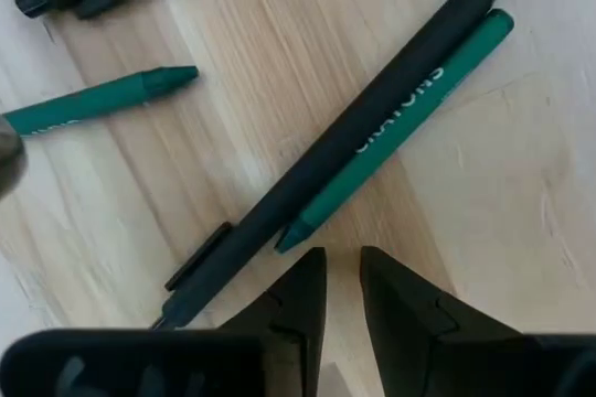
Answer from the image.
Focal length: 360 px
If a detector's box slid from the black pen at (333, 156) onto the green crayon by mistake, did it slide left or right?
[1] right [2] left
2
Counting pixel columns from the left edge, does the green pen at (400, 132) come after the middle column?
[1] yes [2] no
1
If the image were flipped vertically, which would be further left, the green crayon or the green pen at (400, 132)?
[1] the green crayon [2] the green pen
1
